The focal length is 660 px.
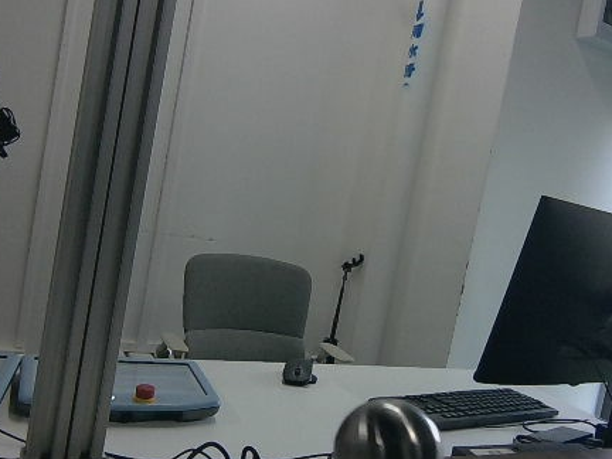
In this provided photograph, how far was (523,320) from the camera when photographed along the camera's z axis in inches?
41.00

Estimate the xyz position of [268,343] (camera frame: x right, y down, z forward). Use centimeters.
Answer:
(-12.5, 38.1, 219.9)

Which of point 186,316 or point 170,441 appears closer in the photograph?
point 170,441

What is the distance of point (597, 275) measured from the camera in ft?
3.641

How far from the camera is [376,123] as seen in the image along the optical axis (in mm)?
2940

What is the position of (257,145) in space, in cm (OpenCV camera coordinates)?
(-20.0, -34.7, 274.8)

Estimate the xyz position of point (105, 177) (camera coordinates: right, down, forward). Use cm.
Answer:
(-16.5, -4.2, 55.5)

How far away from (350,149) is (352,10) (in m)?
0.588

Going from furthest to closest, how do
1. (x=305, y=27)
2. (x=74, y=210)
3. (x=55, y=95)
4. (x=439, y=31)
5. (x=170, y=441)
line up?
(x=305, y=27) → (x=439, y=31) → (x=55, y=95) → (x=170, y=441) → (x=74, y=210)

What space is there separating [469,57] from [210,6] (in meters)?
1.010

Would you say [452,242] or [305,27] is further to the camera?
[305,27]

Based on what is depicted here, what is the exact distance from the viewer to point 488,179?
7.744ft

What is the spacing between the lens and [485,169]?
2.369 m

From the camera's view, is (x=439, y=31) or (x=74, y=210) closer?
(x=74, y=210)

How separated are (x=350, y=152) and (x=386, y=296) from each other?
2.220ft

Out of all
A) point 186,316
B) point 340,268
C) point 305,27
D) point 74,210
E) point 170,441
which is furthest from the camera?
point 340,268

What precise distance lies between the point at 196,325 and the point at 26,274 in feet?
2.379

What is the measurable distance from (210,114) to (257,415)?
5.689 ft

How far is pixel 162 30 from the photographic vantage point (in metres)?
0.559

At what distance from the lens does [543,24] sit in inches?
93.45

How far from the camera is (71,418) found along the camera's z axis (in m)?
0.572

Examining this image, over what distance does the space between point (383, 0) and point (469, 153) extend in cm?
89.6

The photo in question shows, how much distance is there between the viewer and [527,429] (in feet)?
4.191
